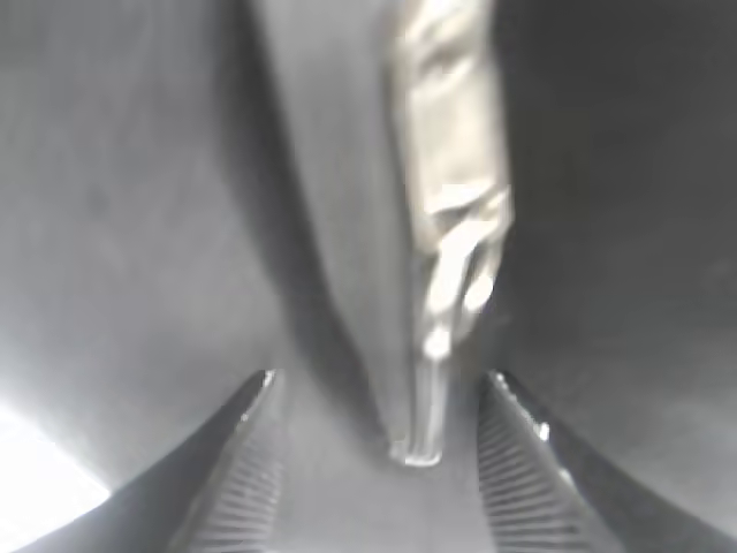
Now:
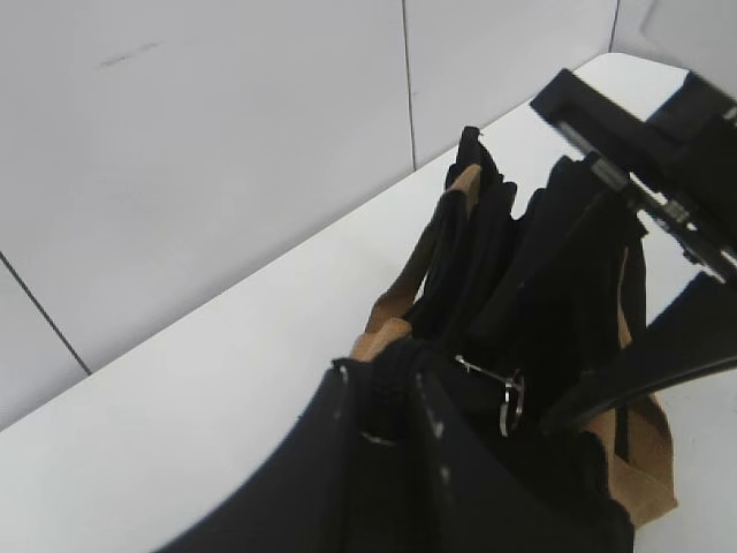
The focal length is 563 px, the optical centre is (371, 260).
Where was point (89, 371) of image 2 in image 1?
out of view
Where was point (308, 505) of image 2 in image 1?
on the gripper
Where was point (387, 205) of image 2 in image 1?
out of view
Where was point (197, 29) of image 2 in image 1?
out of view
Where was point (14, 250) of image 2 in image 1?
out of view
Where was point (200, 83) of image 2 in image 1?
out of view
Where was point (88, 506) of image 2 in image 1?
out of view
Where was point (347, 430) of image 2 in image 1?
on the gripper
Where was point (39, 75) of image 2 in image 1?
out of view
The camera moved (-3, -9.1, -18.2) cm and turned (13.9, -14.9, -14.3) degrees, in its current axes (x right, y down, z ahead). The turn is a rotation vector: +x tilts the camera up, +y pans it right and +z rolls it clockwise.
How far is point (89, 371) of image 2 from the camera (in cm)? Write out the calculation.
In image 1: out of view, so can't triangulate
Estimated depth ≈ 50.8 cm
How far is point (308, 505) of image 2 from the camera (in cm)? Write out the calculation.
In image 1: it moves with the camera, so can't triangulate
Estimated depth ≈ 7.1 cm
